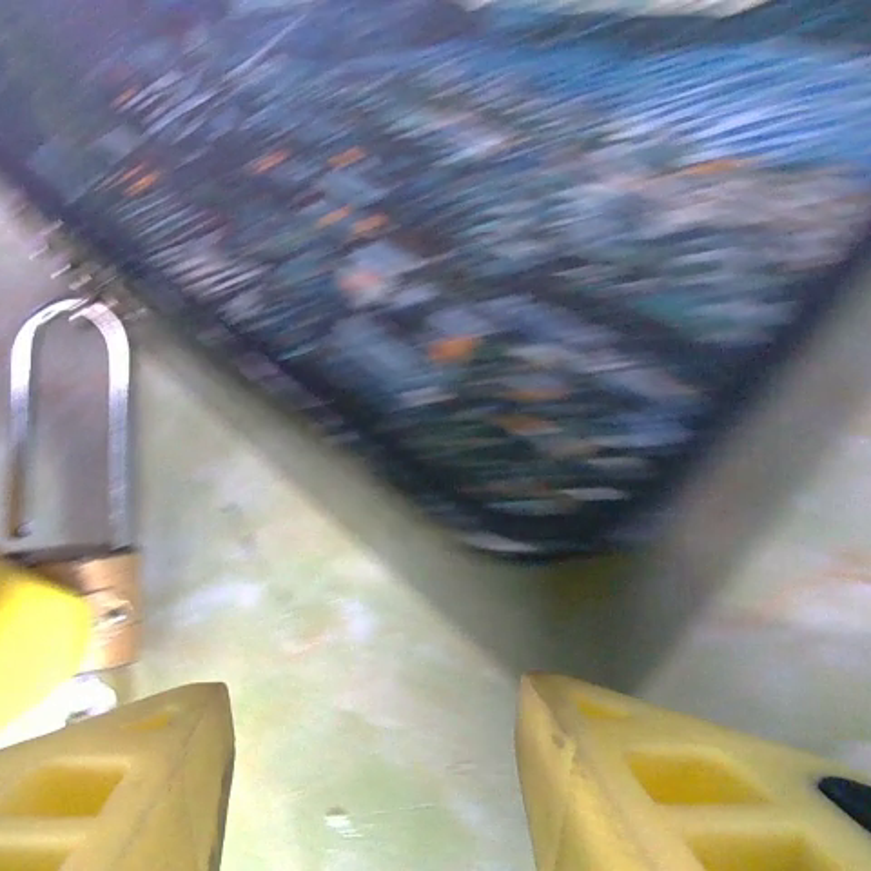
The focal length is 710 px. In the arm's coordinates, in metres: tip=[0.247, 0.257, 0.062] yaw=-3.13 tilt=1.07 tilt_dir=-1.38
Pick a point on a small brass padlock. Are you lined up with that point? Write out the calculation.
Small brass padlock: pixel (98, 572)
Spot straight below the gripper: (458, 778)
Error right in the image ≈ -0.082 m
Error up in the image ≈ 0.049 m
Image right, in the arm's axes = (cos(yaw), sin(yaw)) = (cos(-3.13), sin(-3.13)) = (-1.000, -0.012)
Image up, in the arm's axes = (-sin(yaw), cos(yaw)) = (0.012, -1.000)
Move = error right * image right + error up * image up = -0.082 * (-1.000, -0.012) + 0.049 * (0.012, -1.000) = (0.083, -0.048) m
New position = tip + move = (0.247, 0.257) + (0.083, -0.048) = (0.330, 0.209) m
Length of the move = sqrt(0.083^2 + (-0.048)^2) = 0.096 m
Lined up (within 0.02 m)? 0.096 >= 0.02, so no
